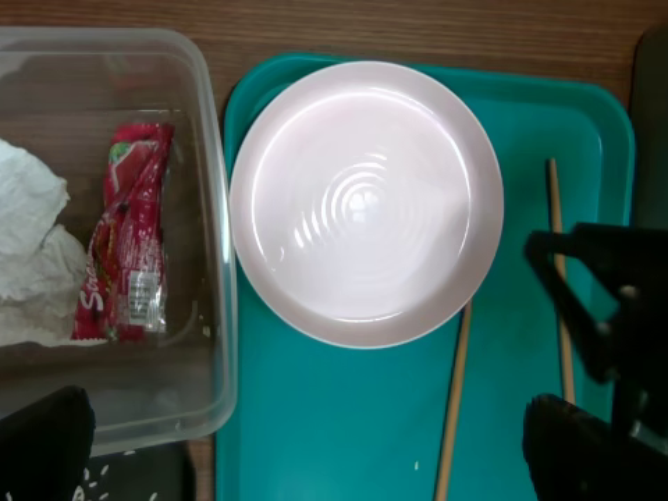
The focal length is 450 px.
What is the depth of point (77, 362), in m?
0.287
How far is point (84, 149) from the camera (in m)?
0.282
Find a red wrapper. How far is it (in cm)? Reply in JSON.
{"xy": [118, 315], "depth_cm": 26.3}
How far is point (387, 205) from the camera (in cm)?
31.6
